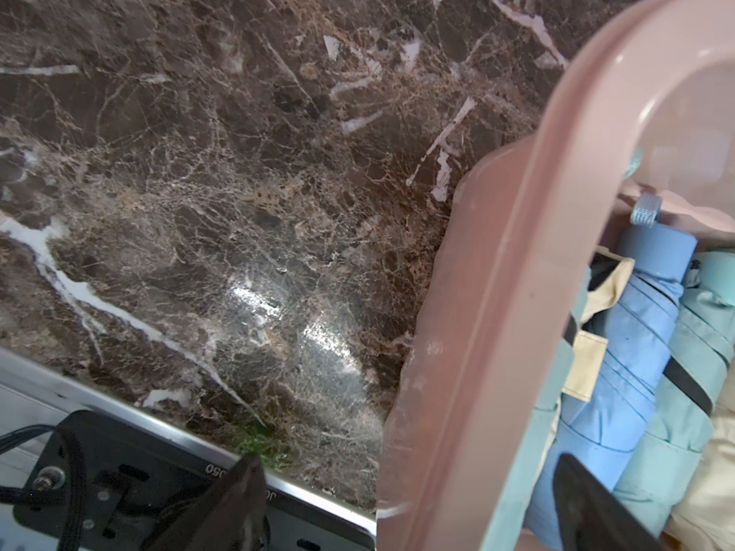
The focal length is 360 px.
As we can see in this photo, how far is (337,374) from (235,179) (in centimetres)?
11.7

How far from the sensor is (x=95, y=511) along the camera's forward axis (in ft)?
0.716

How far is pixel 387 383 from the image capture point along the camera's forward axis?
0.741ft

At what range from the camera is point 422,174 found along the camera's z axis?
0.646 ft

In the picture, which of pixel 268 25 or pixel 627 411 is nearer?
pixel 627 411

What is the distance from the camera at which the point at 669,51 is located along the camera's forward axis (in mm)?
55

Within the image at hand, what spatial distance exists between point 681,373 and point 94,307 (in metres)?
0.305

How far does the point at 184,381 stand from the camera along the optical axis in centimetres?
22.2

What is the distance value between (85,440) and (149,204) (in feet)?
0.417

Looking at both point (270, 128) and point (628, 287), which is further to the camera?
point (270, 128)

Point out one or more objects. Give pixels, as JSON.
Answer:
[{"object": "box", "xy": [529, 279]}]

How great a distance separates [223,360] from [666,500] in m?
0.247

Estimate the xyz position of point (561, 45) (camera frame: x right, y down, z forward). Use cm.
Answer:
(10.5, -11.7, 18.3)

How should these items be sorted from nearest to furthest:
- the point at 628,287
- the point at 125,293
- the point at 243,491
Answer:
1. the point at 243,491
2. the point at 628,287
3. the point at 125,293

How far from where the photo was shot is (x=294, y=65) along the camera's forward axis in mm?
184

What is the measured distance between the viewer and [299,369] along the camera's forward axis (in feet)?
0.728

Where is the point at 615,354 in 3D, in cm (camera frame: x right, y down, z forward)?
(11.6, 3.5, 15.9)

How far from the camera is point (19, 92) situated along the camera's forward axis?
18.6 centimetres
